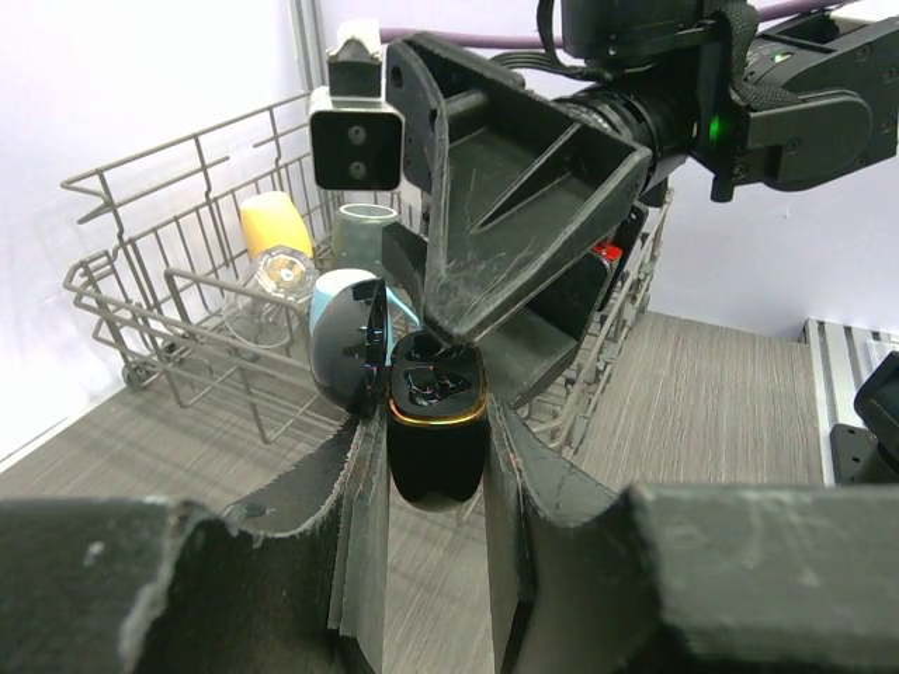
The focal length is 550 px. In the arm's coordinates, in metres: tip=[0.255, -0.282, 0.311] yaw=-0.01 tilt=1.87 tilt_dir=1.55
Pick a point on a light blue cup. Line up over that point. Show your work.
Light blue cup: at (326, 281)
Spot straight below the gripper: (438, 407)
Offset right in the picture ~ -0.113 m
Offset up in the picture ~ 0.345 m
Picture right, in the arm's axes = (cos(yaw), sin(yaw)) = (cos(-0.01), sin(-0.01)) = (1.000, -0.010)
Picture up, in the arm's axes = (-sin(yaw), cos(yaw)) = (0.010, 1.000)
Move = offset right * picture right + offset up * picture up = -0.113 * (1.000, -0.010) + 0.345 * (0.010, 1.000) = (-0.110, 0.346) m
Goal = tip + move = (0.255, -0.282) + (-0.110, 0.346) = (0.145, 0.064) m
Length of the move = sqrt((-0.110)**2 + 0.346**2) = 0.363 m
Lined up before moving (within 0.02 m)? 0.363 >= 0.02, so no
